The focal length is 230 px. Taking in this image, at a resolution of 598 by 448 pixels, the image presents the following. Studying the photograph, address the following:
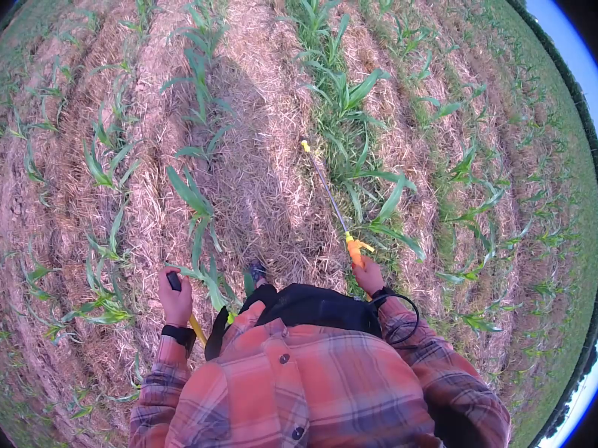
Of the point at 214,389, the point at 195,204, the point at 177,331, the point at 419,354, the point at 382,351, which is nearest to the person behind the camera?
the point at 214,389

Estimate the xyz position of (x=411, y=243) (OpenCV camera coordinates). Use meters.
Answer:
(0.478, 0.078, 0.892)

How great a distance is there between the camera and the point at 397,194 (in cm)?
86.8

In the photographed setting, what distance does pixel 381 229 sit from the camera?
0.99 metres

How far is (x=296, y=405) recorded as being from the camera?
149mm

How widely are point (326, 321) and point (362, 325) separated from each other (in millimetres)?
69

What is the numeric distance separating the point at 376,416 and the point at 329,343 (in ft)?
0.35

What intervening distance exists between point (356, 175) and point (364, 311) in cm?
81.4

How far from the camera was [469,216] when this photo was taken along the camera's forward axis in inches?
43.62

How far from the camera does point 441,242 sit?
134.2 cm

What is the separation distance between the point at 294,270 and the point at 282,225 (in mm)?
238

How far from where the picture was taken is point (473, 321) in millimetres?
1065

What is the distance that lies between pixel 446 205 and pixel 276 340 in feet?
5.12

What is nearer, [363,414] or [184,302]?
[363,414]

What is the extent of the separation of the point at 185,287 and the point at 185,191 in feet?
1.67

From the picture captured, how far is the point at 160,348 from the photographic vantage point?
0.32 meters

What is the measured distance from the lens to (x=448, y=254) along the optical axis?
1310 mm

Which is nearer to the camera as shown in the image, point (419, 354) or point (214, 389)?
point (214, 389)

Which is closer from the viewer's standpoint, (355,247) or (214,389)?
(214,389)

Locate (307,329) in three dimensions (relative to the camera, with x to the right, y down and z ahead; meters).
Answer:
(0.015, 0.154, 0.312)

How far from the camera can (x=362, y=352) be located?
216 millimetres

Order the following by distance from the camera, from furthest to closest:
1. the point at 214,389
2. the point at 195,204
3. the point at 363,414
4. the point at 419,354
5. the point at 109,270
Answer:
the point at 109,270
the point at 195,204
the point at 419,354
the point at 214,389
the point at 363,414

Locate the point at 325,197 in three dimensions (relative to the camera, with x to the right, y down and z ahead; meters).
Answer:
(0.138, -0.136, 1.173)
